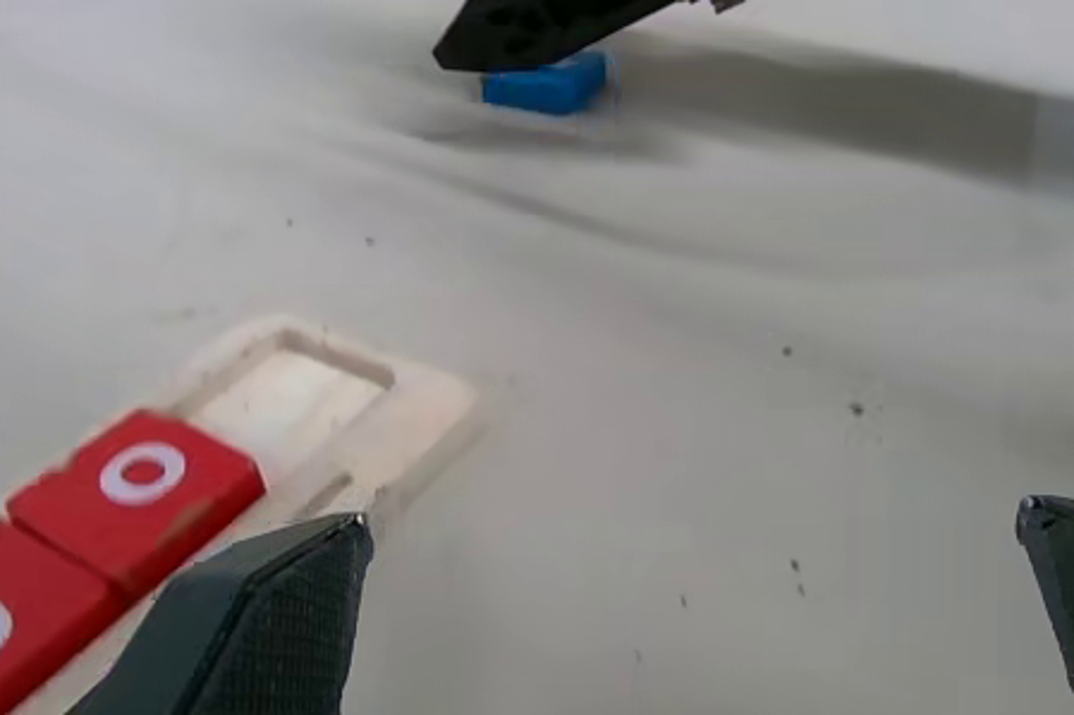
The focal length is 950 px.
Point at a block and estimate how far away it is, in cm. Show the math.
Location: (154, 486)
Edge pixels: (69, 553), (208, 436)
Span in pixels = sqrt((208 - 69)**2 + (553 - 436)**2) = 182 px
Real span ~ 3.1 cm
Depth = focal length * real span / span in pixels = 950 * 3.1 / 182 = 16.2 cm
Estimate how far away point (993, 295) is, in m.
0.218
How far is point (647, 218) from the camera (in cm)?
23.9
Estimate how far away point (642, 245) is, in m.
0.231
